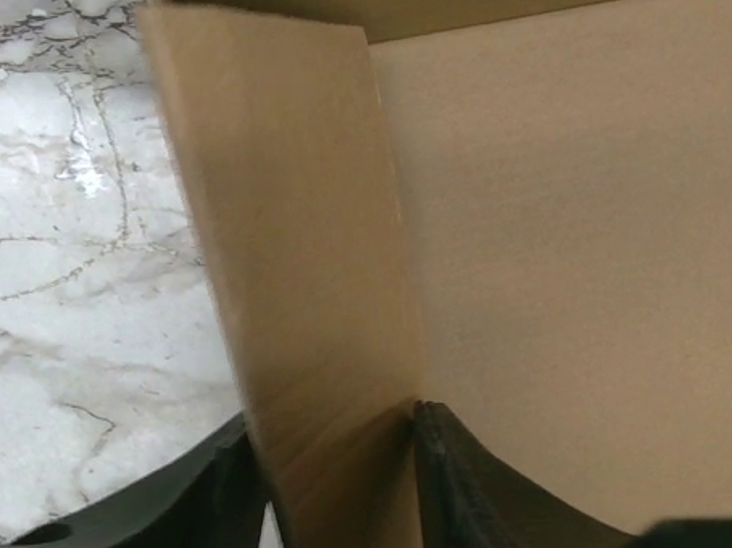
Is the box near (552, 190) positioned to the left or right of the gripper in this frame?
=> right
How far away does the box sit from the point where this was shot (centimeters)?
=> 16.5 cm
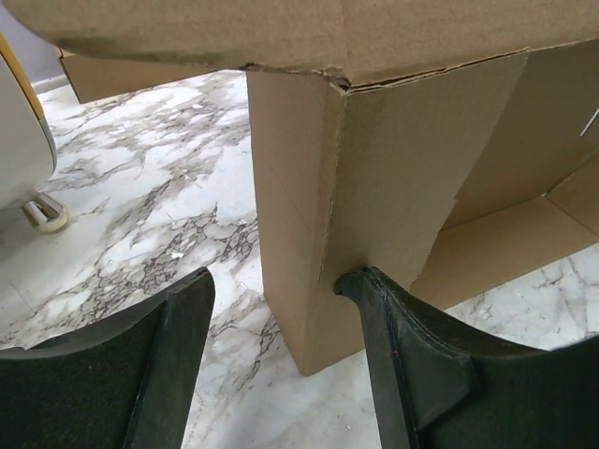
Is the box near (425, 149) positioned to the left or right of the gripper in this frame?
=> right
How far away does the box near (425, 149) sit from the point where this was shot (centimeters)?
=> 10.8 cm
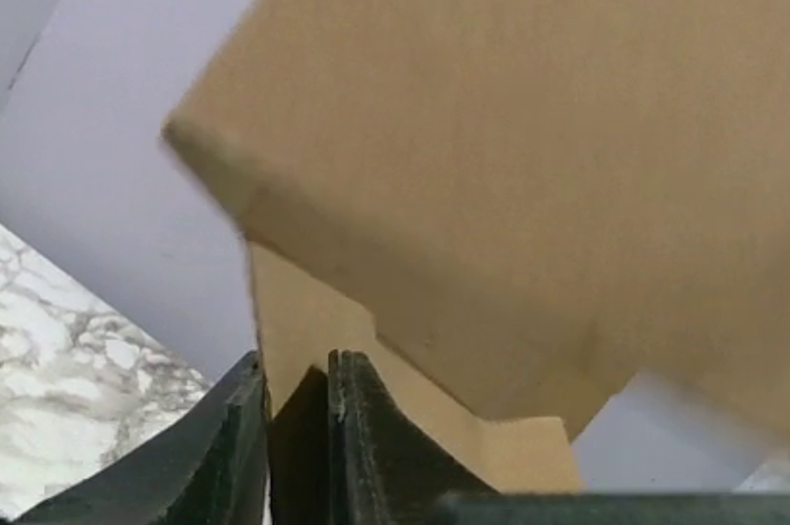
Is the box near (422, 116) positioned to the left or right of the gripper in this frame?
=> right
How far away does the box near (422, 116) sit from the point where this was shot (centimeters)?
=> 15.0 cm
